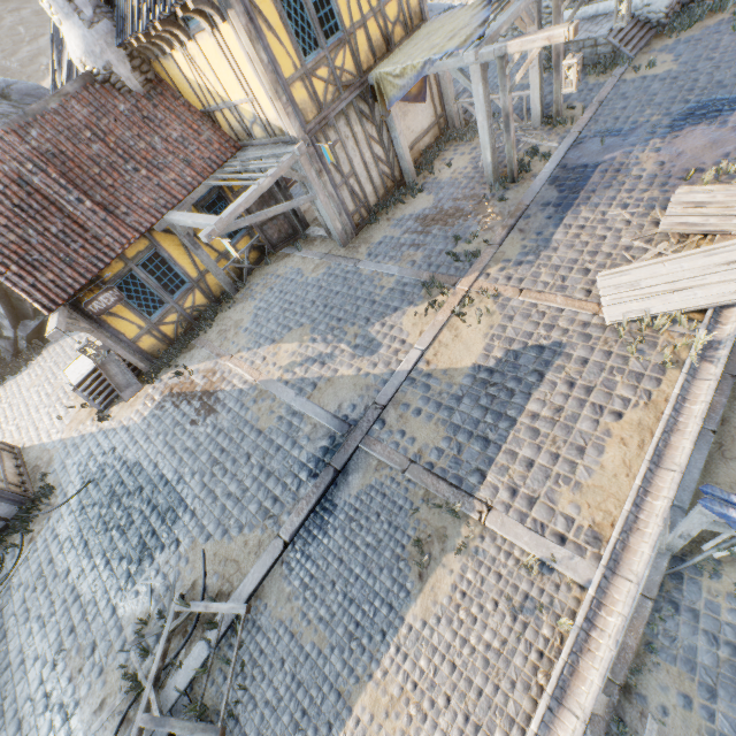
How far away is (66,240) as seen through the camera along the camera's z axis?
886 centimetres

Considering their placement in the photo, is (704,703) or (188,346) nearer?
(704,703)

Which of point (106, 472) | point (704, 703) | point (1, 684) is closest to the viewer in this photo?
point (704, 703)

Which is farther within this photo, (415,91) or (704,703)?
(415,91)

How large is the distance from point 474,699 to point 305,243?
11510 millimetres

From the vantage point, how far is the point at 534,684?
4105 millimetres

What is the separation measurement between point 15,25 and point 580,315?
3814 inches

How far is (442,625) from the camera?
4.74m

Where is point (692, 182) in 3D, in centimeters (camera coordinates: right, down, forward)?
(647, -370, 733)

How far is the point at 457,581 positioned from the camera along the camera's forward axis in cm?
495

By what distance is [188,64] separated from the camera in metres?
9.01

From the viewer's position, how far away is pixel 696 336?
17.4 feet

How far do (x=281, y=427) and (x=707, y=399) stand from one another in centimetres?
703

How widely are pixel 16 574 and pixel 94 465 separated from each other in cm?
257

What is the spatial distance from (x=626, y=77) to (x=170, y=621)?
16808mm

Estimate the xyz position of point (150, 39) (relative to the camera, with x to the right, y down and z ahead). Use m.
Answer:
(-5.03, -7.58, 8.50)

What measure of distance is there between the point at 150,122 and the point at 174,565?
35.7ft

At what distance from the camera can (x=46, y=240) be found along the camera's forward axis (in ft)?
28.5

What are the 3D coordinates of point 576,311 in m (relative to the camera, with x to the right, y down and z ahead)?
(3.76, -1.02, 6.62)

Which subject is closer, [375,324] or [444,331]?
[444,331]

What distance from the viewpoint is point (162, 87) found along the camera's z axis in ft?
33.0

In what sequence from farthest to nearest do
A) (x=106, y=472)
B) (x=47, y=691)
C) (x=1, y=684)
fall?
(x=106, y=472) → (x=1, y=684) → (x=47, y=691)

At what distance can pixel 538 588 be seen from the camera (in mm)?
4582
